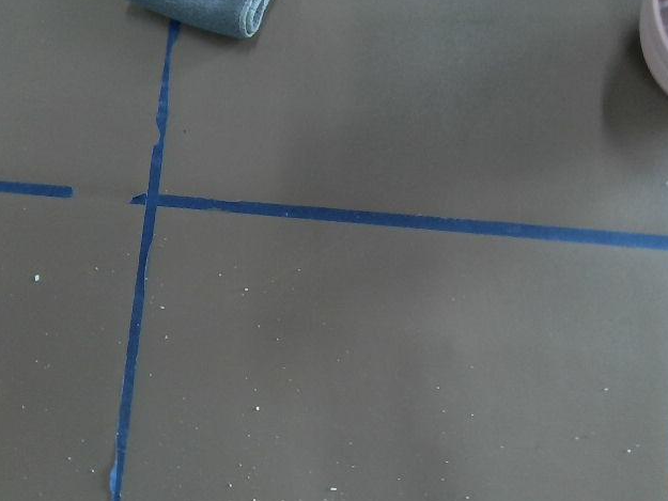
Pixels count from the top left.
Operator: Depth to point (x=601, y=14), please. In inches, please.
Robot: 13.8in.
Operator: Let me know the depth of point (x=177, y=268). In inches, please.
Robot: 15.5in.
Operator: Depth reading at point (x=320, y=141) in inches?
Robot: 14.9in.
Operator: what is distance of point (x=499, y=249) to the camera
In inches, please.
Robot: 13.9in.
Operator: What's the depth of point (x=208, y=253) in this frame in inches?
Robot: 15.4in.
Operator: Could you estimate how far point (x=399, y=234) is from the camera in inches?
Robot: 14.4in.
Operator: Please report the distance between the lens and point (x=89, y=252). In inches, please.
Robot: 16.0in.
